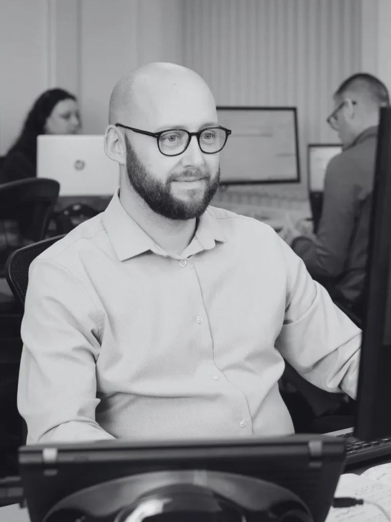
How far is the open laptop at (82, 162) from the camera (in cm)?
475.9
